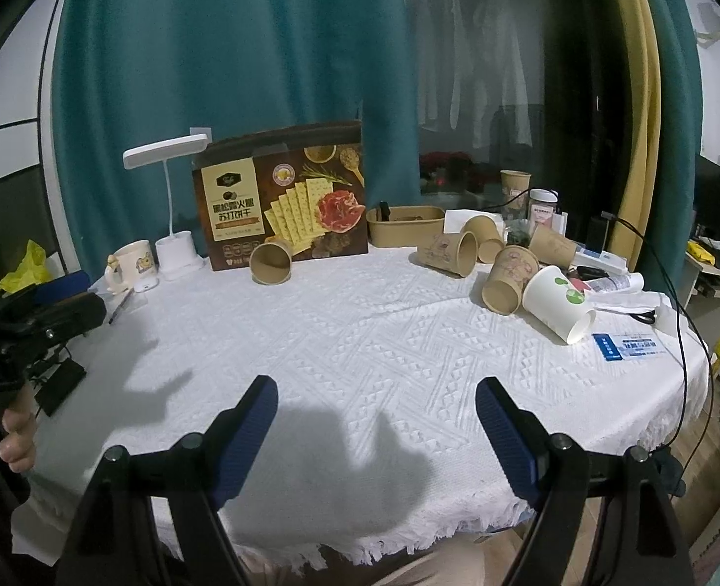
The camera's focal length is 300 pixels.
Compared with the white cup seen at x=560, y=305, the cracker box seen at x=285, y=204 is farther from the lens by 24cm.
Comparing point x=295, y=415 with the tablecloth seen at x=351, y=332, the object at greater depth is the tablecloth seen at x=351, y=332.
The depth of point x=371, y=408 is 27cm.
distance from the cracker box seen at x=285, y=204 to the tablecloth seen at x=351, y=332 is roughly 30cm
